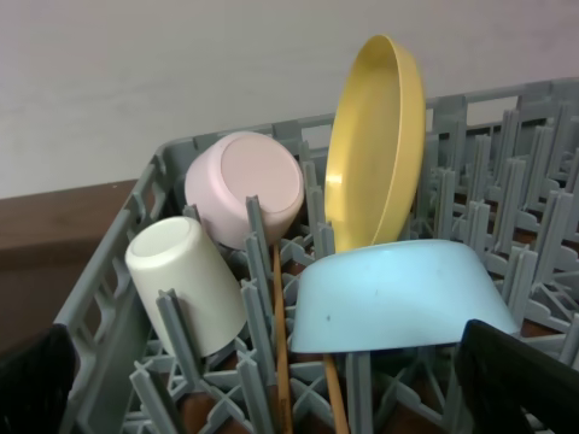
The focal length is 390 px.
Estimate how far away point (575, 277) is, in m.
0.293
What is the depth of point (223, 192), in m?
0.341
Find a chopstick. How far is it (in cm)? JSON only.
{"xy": [284, 387], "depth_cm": 24.8}
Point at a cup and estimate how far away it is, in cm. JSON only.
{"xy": [174, 261], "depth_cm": 25.1}
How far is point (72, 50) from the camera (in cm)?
53.8
